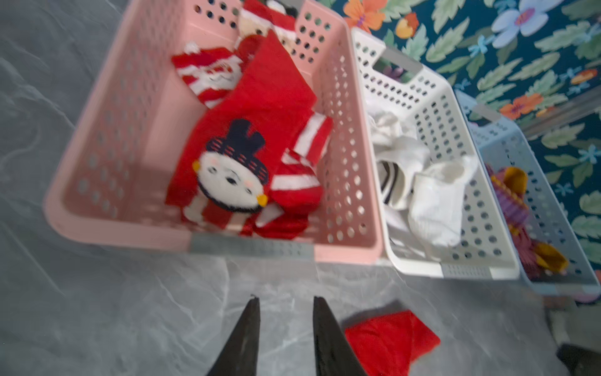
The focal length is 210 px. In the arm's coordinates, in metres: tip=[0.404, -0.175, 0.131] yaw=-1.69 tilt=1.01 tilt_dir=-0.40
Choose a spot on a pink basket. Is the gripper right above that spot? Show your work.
Pink basket: pixel (130, 97)
Where the gripper would land: (237, 307)
Gap right in the picture ≈ -0.110 m
Gap up in the picture ≈ 0.134 m
Picture right, in the arm's axes = (cos(yaw), sin(yaw)) = (cos(-1.69), sin(-1.69)) = (-0.119, -0.993)
Picture up, in the arm's axes = (-sin(yaw), cos(yaw)) = (0.993, -0.119)
Move = gap right * picture right + gap up * picture up = -0.110 * (-0.119, -0.993) + 0.134 * (0.993, -0.119) = (0.146, 0.093) m
Target = tip + move = (0.404, -0.175) + (0.146, 0.093) = (0.550, -0.082) m
Length of the move = sqrt(0.146^2 + 0.093^2) = 0.173 m
Lined up (within 0.02 m)? 0.173 >= 0.02, so no
